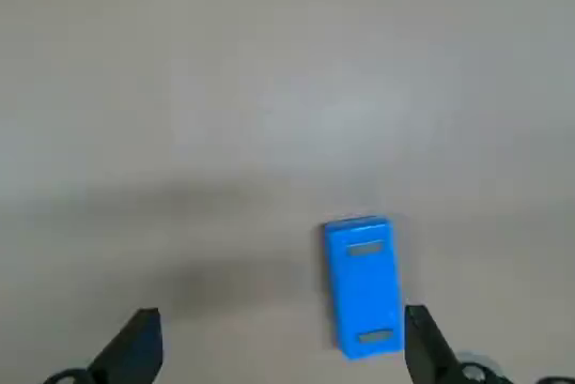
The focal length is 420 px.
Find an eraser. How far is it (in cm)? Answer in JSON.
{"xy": [363, 285], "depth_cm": 33.9}
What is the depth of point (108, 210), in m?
0.347
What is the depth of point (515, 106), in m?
0.383
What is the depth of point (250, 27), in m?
0.355
